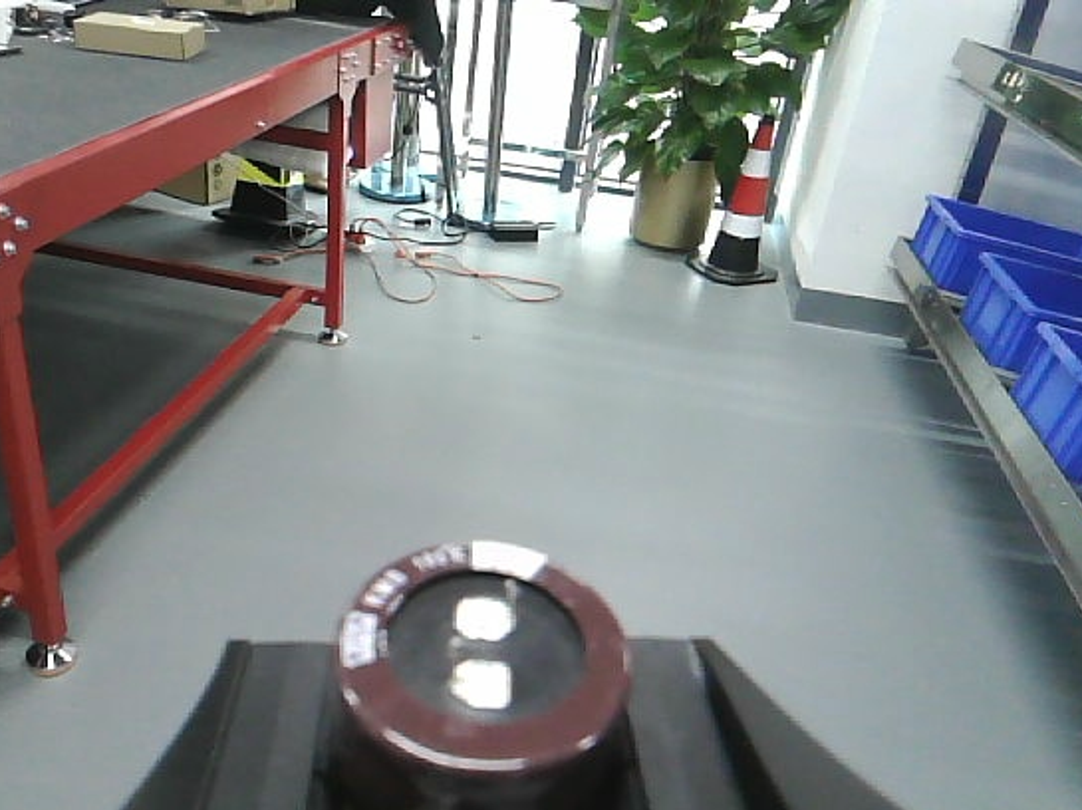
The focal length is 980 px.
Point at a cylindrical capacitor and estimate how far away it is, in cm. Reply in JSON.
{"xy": [483, 664], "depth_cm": 9.7}
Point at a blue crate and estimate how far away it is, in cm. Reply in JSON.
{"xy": [1057, 392], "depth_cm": 179.6}
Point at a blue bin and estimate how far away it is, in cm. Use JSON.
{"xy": [1013, 296], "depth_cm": 204.4}
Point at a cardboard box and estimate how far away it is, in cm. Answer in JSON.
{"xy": [161, 38], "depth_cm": 191.3}
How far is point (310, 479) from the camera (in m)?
2.064
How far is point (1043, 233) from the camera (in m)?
2.546
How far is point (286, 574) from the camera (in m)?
1.804
